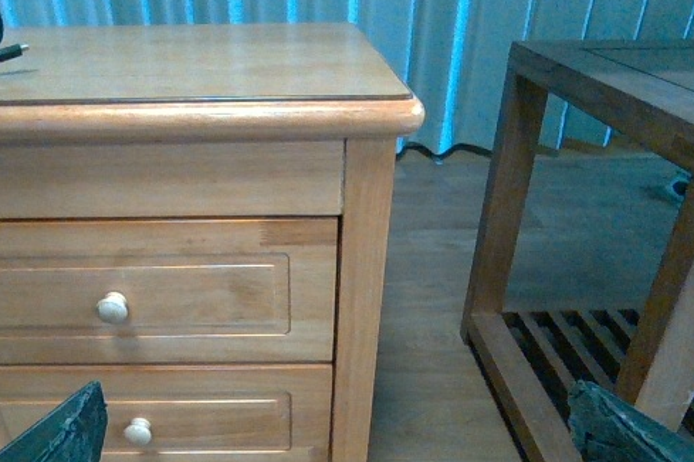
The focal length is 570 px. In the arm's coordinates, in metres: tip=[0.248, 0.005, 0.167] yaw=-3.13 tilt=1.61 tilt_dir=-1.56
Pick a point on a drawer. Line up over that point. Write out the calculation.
Drawer: at (196, 294)
Where the gripper would land: below the image
Gap right in the image ≈ -0.086 m
Gap up in the image ≈ 0.330 m
Image right, in the arm's axes = (cos(yaw), sin(yaw)) = (cos(-3.13), sin(-3.13)) = (-1.000, -0.012)
Image up, in the arm's axes = (-sin(yaw), cos(yaw)) = (0.012, -1.000)
Move = gap right * image right + gap up * image up = -0.086 * (-1.000, -0.012) + 0.330 * (0.012, -1.000) = (0.090, -0.329) m
Target = tip + move = (0.248, 0.005) + (0.090, -0.329) = (0.338, -0.324) m
Distance to move = sqrt(0.090^2 + (-0.329)^2) = 0.341 m
Already lined up (within 0.02 m)? 0.341 >= 0.02, so no
